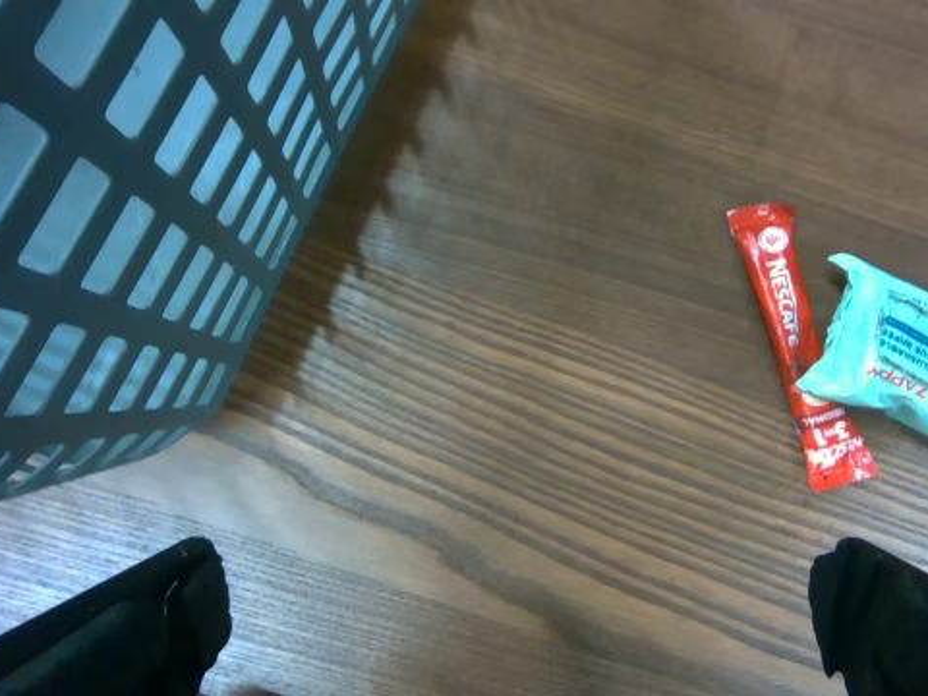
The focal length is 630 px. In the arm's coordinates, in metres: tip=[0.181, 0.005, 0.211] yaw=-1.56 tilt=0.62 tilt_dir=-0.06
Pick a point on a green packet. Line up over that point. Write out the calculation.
Green packet: pixel (921, 360)
Where the gripper would land: (505, 486)
Gap right in the image ≈ 0.203 m
Gap up in the image ≈ 0.063 m
Image right, in the arm's axes = (cos(yaw), sin(yaw)) = (cos(-1.56), sin(-1.56)) = (0.011, -1.000)
Image up, in the arm's axes = (-sin(yaw), cos(yaw)) = (1.000, 0.011)
Move = gap right * image right + gap up * image up = 0.203 * (0.011, -1.000) + 0.063 * (1.000, 0.011) = (0.065, -0.202) m
Target = tip + move = (0.181, 0.005) + (0.065, -0.202) = (0.246, -0.197) m
Length of the move = sqrt(0.065^2 + (-0.202)^2) = 0.212 m
Lined up before the move (within 0.02 m)? 0.212 >= 0.02, so no
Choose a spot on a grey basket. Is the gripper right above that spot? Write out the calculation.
Grey basket: pixel (130, 124)
Where the gripper would land: (505, 486)
Gap right in the image ≈ -0.093 m
Gap up in the image ≈ 0.094 m
Image right, in the arm's axes = (cos(yaw), sin(yaw)) = (cos(-1.56), sin(-1.56)) = (0.011, -1.000)
Image up, in the arm's axes = (-sin(yaw), cos(yaw)) = (1.000, 0.011)
Move = gap right * image right + gap up * image up = -0.093 * (0.011, -1.000) + 0.094 * (1.000, 0.011) = (0.093, 0.094) m
Target = tip + move = (0.181, 0.005) + (0.093, 0.094) = (0.274, 0.099) m
Length of the move = sqrt(0.093^2 + 0.094^2) = 0.132 m
Lined up (within 0.02 m)? 0.132 >= 0.02, so no
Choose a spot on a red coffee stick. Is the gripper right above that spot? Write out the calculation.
Red coffee stick: pixel (762, 223)
Where the gripper would land: (505, 486)
Gap right in the image ≈ 0.137 m
Gap up in the image ≈ 0.139 m
Image right, in the arm's axes = (cos(yaw), sin(yaw)) = (cos(-1.56), sin(-1.56)) = (0.011, -1.000)
Image up, in the arm's axes = (-sin(yaw), cos(yaw)) = (1.000, 0.011)
Move = gap right * image right + gap up * image up = 0.137 * (0.011, -1.000) + 0.139 * (1.000, 0.011) = (0.141, -0.135) m
Target = tip + move = (0.181, 0.005) + (0.141, -0.135) = (0.322, -0.130) m
Length of the move = sqrt(0.141^2 + (-0.135)^2) = 0.195 m
Lined up (within 0.02 m)? 0.195 >= 0.02, so no
